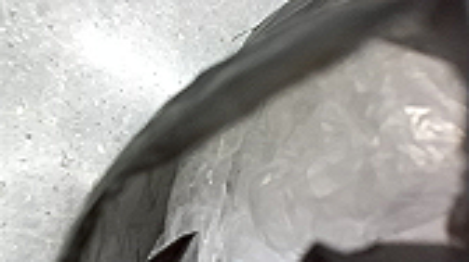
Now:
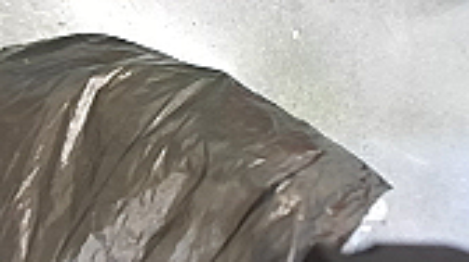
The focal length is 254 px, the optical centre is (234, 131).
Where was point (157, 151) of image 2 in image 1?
out of view
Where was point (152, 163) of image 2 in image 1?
out of view
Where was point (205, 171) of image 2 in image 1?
out of view
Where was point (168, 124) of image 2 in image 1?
out of view
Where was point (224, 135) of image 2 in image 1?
out of view
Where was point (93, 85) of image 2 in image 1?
out of view
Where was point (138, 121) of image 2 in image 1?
out of view
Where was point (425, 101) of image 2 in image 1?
out of view
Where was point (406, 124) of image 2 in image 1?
out of view
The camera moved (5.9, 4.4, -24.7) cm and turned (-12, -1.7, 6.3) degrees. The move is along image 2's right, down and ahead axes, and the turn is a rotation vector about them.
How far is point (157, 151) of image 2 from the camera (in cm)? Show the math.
Match in image 1: out of view, so can't triangulate
Depth by eye ≈ 12.3 cm
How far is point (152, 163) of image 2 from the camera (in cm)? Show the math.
Match in image 1: out of view, so can't triangulate
Depth by eye ≈ 12.1 cm
